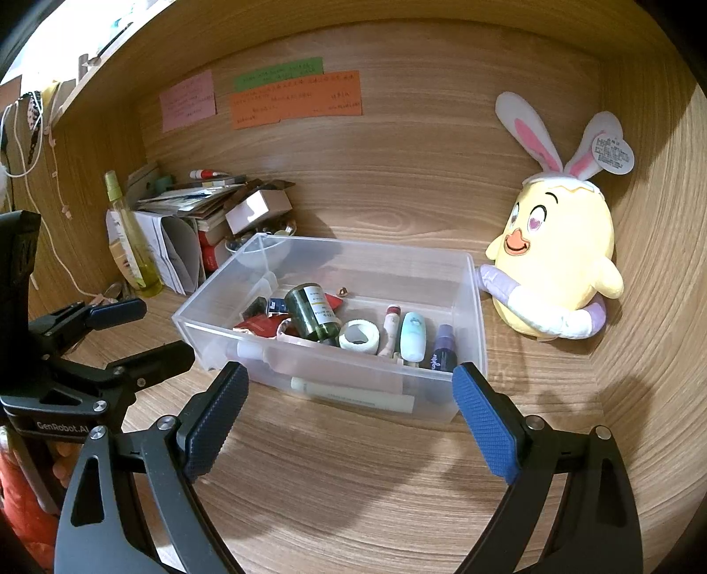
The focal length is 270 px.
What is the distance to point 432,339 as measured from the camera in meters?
0.278

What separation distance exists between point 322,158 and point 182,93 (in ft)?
1.002

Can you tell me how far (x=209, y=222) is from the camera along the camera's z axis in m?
0.344

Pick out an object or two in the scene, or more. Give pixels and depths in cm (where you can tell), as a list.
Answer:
- mint tube (412, 336): 25.3 cm
- dark green bottle (311, 311): 24.9 cm
- purple spray bottle (442, 349): 23.7 cm
- clear plastic bin (468, 309)

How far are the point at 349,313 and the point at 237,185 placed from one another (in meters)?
0.244

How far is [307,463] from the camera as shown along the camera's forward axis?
0.608ft

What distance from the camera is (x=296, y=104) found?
12.04 inches

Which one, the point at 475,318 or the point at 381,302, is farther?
the point at 381,302

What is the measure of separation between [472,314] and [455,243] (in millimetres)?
186

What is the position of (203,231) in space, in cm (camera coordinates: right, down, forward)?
(-21.0, -9.1, 35.0)

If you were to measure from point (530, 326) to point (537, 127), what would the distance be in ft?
0.720

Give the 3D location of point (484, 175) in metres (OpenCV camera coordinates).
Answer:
(0.173, -0.153, 0.295)

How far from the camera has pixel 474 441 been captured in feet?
0.608

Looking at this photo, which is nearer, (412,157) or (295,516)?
(295,516)

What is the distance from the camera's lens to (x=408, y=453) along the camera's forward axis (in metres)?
0.187

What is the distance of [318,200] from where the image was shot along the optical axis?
0.390 m

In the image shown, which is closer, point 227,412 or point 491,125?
point 227,412

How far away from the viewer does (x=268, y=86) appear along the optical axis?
294mm
